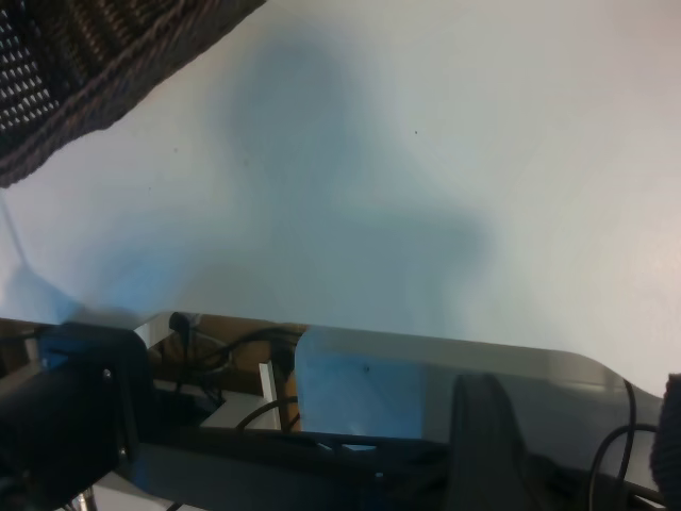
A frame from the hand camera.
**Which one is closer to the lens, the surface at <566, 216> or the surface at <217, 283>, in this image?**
Pretty sure it's the surface at <566, 216>.

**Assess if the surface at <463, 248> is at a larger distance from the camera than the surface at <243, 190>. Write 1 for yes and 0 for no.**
0

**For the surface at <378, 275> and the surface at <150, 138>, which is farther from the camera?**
The surface at <150, 138>, by depth.

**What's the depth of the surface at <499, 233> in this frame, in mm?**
The depth is 338 millimeters.

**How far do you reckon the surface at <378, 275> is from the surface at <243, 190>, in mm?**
About 128 millimeters.

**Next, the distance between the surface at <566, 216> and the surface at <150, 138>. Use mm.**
Roughly 330 millimeters in a straight line.

